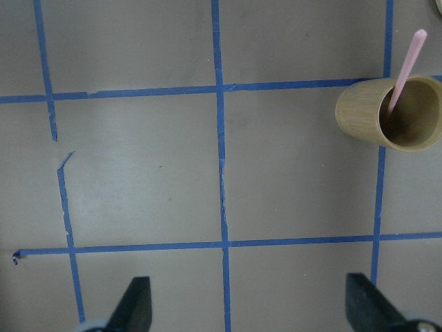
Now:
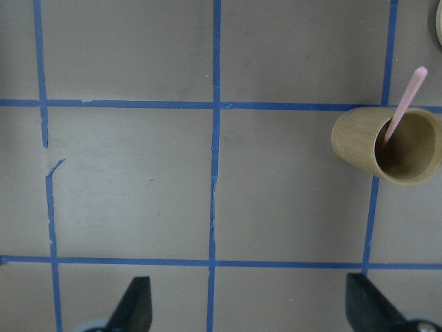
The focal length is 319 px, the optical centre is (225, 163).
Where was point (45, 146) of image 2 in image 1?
[55, 139]
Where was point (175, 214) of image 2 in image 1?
[186, 198]
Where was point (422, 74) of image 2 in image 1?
[421, 36]
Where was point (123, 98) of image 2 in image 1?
[127, 87]
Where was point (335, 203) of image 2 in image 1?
[342, 178]
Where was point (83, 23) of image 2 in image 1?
[83, 16]
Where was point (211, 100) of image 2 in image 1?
[214, 84]
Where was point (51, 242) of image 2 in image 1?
[67, 233]
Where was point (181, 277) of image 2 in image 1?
[195, 260]
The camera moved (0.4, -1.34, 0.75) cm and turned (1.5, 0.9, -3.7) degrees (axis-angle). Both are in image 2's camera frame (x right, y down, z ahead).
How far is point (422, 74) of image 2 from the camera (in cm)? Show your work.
Same point in image 1: (421, 36)
Lens distortion: small
With the camera's turn undone = (421, 36) rotated by (-1.5, -0.9, 3.7) degrees = (420, 59)
Shift in y = 59 - 74 = -15 px
Pixels from centre = 59 - 163 = -104 px
Depth = (focal length * move down - pixels from centre * move ahead) / shift = (319 * (-1.34) - (-104) * 0.75) / (-15) = (-427.46 - (-78)) / (-15) = -349.46 / (-15) = 23.3 cm
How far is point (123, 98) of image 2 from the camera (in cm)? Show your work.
Same point in image 1: (127, 87)
Lens distortion: small
With the camera's turn undone = (127, 87) rotated by (-1.5, -0.9, 3.7) degrees = (127, 89)
Shift in y = 89 - 98 = -9 px, too small to triangulate
Depth ~ 45.0 cm
